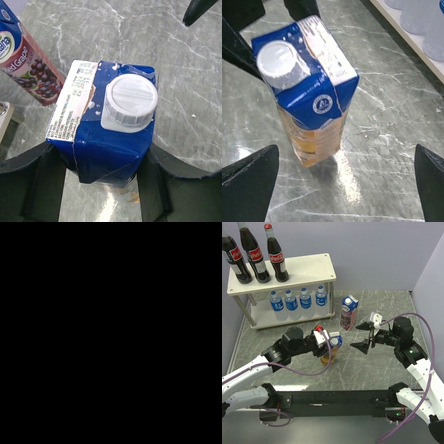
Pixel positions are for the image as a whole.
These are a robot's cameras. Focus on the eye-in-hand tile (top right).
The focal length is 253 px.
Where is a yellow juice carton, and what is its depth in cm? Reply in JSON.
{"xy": [312, 105], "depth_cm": 18.4}
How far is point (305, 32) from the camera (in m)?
0.195
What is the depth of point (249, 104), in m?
0.475
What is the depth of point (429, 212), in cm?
11.6
